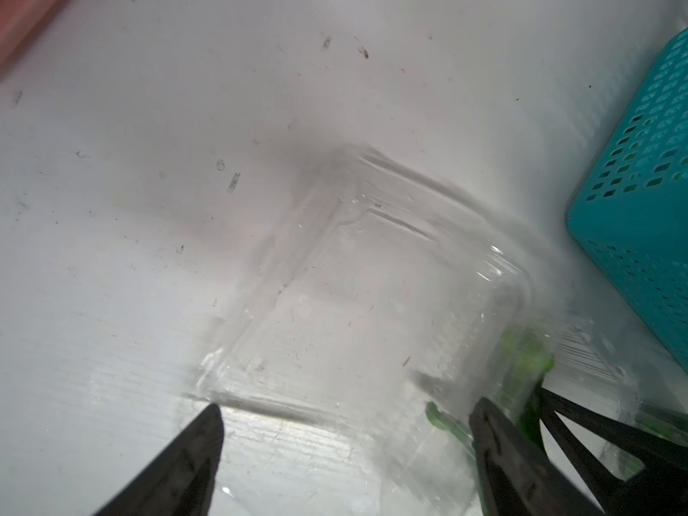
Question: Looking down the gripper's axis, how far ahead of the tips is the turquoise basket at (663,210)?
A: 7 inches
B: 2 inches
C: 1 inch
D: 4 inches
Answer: D

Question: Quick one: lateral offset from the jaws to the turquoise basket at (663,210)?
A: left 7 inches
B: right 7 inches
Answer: B

